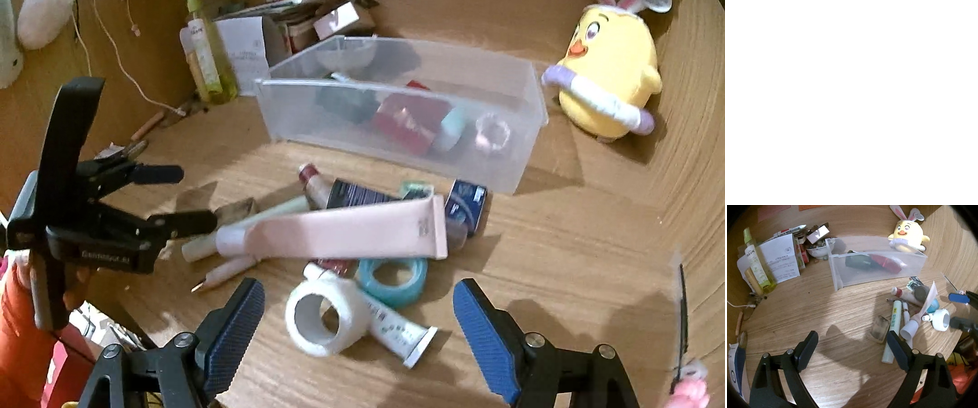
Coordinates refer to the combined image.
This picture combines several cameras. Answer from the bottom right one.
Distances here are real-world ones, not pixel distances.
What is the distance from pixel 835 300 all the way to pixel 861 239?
0.739 feet

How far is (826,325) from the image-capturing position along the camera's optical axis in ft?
0.488

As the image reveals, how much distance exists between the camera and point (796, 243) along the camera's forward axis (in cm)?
20.3

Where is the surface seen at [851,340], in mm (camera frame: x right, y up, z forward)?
(-1, -50, 132)

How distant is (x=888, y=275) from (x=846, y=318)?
5.71 inches

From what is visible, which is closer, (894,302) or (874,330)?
(874,330)

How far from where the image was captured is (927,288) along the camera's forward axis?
138 millimetres

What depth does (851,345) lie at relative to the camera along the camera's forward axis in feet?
0.420

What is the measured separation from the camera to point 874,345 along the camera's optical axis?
127 mm

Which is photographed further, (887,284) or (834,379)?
(887,284)

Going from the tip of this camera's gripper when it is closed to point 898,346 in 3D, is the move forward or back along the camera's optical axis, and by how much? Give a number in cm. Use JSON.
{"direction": "back", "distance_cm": 5.4}

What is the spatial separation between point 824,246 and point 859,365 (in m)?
0.321

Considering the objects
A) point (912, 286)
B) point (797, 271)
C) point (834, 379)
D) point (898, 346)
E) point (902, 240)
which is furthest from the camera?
point (902, 240)

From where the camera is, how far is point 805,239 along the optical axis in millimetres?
232

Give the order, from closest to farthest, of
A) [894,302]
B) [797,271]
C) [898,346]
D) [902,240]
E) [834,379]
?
[898,346] < [834,379] < [894,302] < [797,271] < [902,240]

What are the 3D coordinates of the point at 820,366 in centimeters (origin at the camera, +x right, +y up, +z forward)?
(-4.4, -8.2, 10.8)

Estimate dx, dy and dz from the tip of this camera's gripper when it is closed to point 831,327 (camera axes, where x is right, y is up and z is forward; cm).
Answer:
(-3.4, 0.1, 1.6)

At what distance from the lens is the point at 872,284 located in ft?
0.685

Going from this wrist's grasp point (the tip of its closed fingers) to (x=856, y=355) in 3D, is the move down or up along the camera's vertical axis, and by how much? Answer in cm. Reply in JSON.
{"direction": "down", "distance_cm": 3.3}

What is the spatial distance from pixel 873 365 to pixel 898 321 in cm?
7.5

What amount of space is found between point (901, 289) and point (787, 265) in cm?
30.4

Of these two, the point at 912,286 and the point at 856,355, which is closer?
the point at 856,355

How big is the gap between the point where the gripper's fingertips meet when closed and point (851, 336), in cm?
1.2

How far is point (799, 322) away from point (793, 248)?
0.187 metres

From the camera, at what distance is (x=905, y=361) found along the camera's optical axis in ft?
0.197

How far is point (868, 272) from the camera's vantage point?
0.617 feet

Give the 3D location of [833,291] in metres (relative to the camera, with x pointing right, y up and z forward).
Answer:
(-0.040, 0.031, 0.197)
